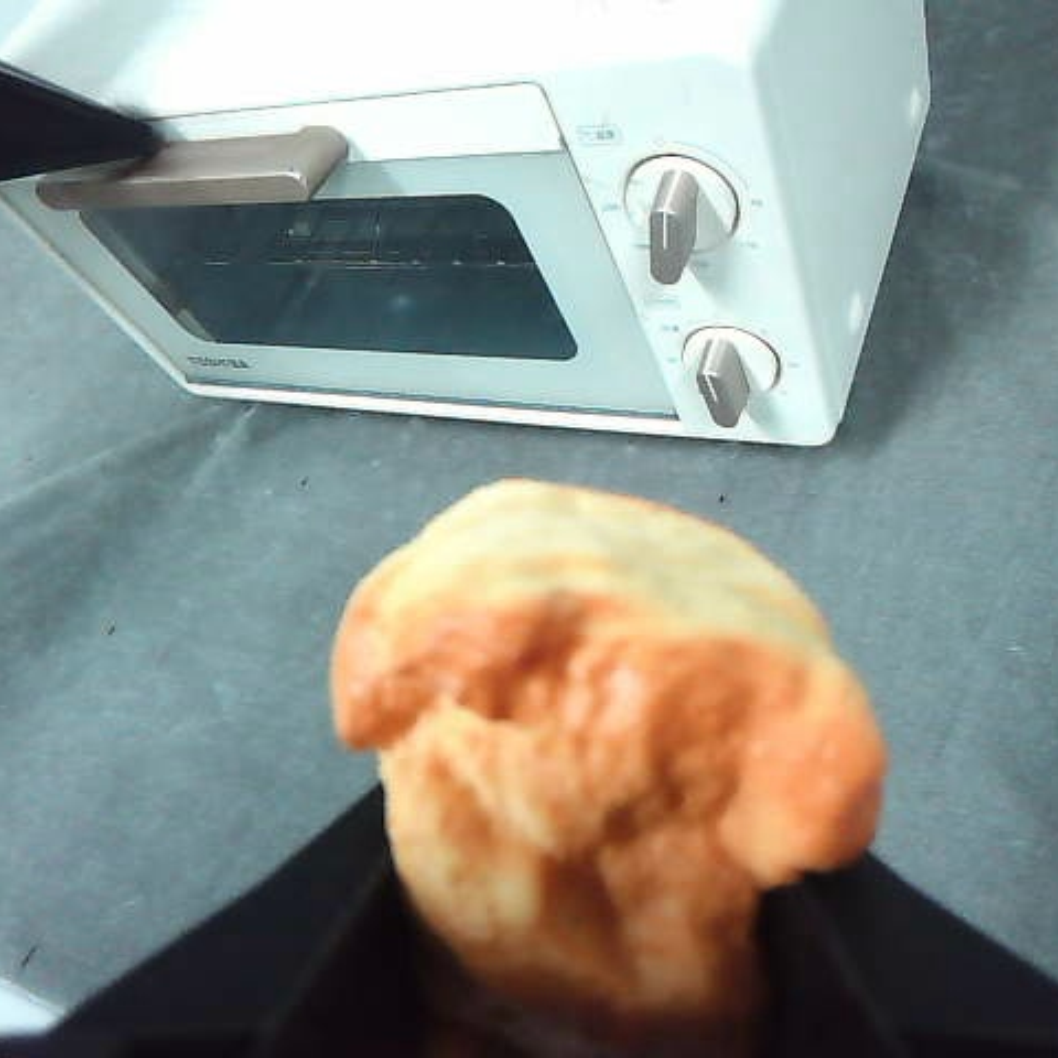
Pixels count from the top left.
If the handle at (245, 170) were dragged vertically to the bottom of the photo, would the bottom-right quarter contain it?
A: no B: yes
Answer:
A
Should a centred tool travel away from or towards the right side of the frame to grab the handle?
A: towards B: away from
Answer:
B
